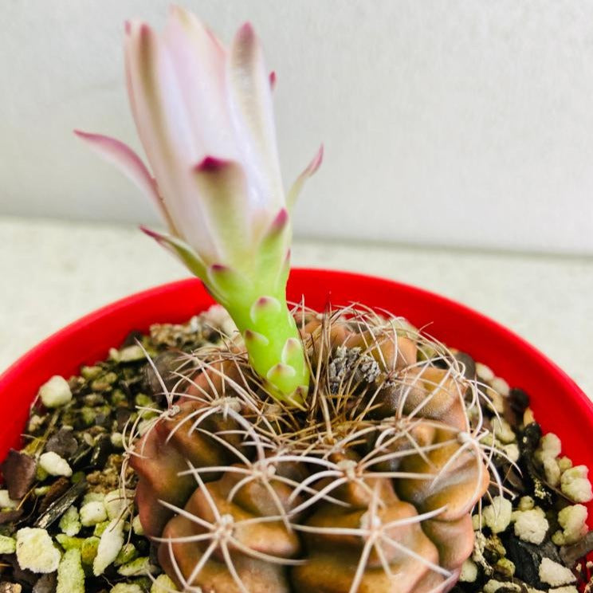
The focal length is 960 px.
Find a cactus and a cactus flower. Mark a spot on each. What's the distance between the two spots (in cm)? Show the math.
Cactus: pixel (292, 381), depth ≈ 16.2 cm
Cactus flower: pixel (217, 179), depth ≈ 12.9 cm
Gap in the image plane ≈ 3.2 cm
Depth gap = 16.2 − 12.9 = 3.3 cm
Distance = √(gap in the image plane² + depth gap²) = √(3.2² + 3.3²) = 4.6 cm
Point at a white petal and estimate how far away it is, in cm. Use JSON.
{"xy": [254, 120], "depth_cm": 13.4}
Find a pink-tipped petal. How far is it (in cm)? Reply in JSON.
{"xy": [166, 134], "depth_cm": 12.8}
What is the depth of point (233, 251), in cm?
13.9
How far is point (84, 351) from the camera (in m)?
0.227
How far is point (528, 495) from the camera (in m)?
0.201
